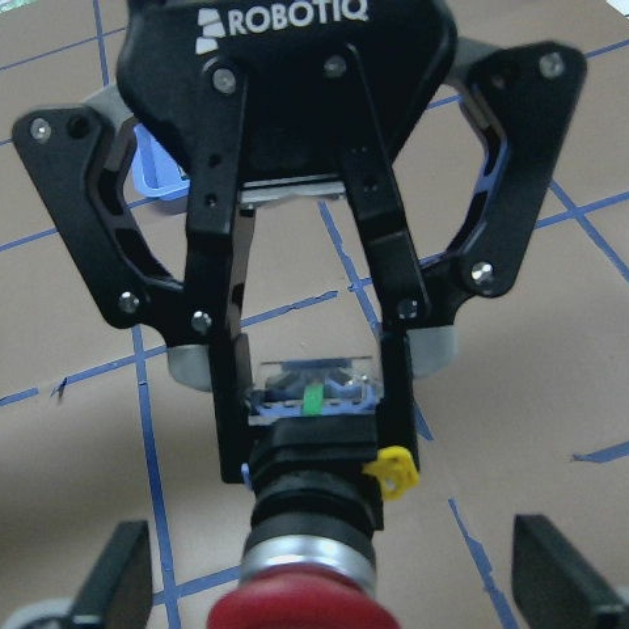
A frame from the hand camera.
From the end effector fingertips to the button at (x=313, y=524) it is 2.4cm.
